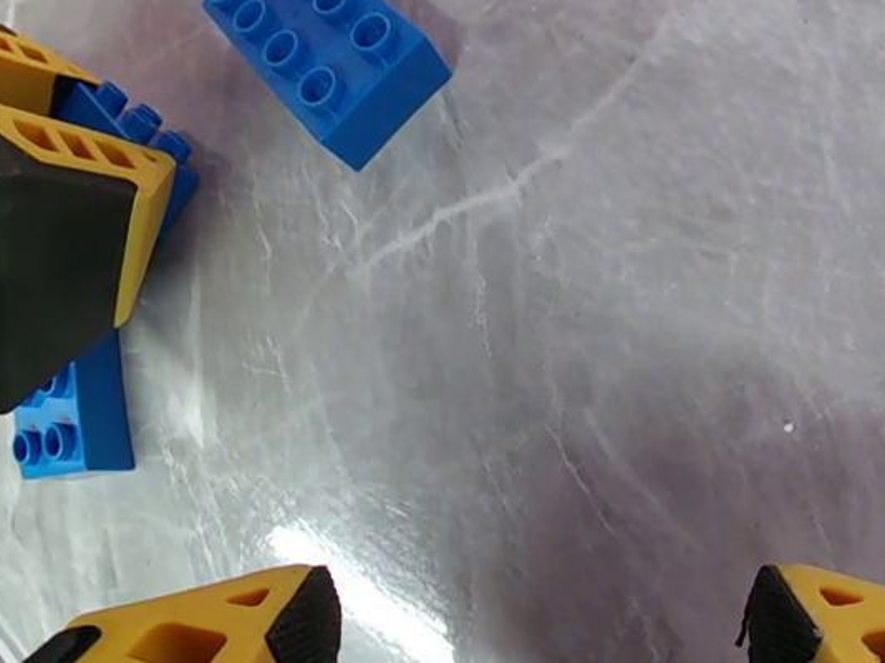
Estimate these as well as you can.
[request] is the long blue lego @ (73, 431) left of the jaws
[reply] yes
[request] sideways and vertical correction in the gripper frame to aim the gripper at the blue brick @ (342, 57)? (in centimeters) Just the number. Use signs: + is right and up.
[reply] [-4.4, 5.7]
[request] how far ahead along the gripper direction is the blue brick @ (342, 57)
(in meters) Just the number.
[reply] 0.090
